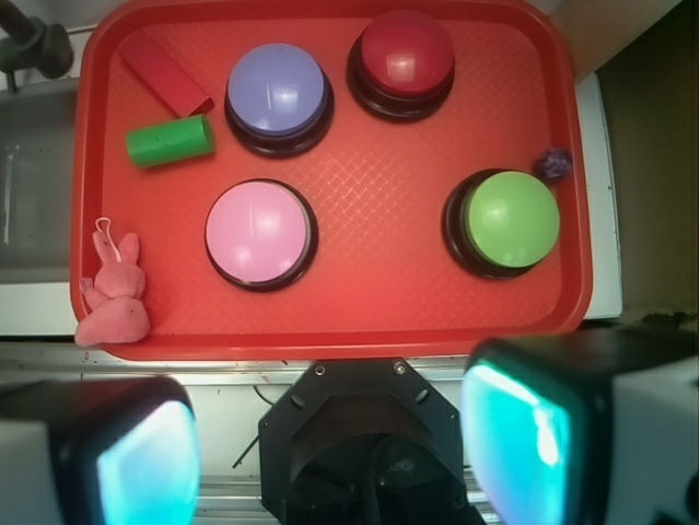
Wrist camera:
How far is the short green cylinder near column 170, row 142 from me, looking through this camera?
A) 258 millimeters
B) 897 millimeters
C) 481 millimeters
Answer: A) 258 millimeters
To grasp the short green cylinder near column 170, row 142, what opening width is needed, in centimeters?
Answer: 2.9 centimeters
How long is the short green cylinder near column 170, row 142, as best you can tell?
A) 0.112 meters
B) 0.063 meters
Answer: B) 0.063 meters
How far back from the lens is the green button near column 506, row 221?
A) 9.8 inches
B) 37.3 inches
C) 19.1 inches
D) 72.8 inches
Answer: A) 9.8 inches
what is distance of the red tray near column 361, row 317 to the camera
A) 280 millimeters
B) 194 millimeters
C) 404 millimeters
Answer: A) 280 millimeters
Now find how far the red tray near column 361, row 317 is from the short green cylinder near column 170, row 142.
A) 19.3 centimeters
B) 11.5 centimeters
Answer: A) 19.3 centimeters
